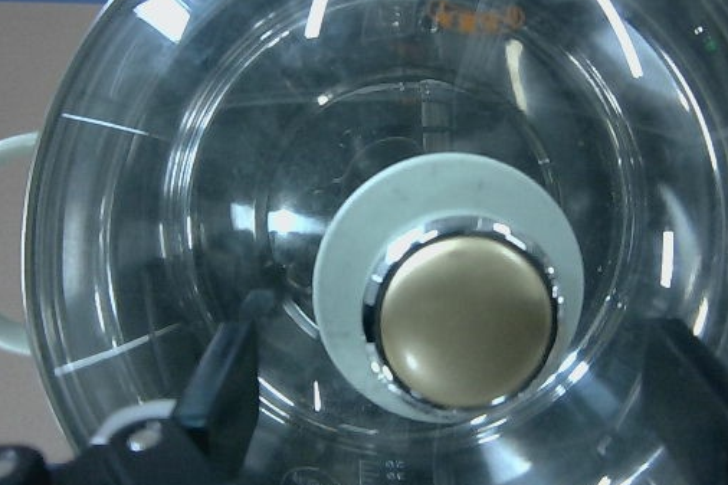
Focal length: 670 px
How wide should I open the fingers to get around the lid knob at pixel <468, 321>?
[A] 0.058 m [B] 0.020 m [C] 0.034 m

[C]

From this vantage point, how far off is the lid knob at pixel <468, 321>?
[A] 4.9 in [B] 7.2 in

[A]

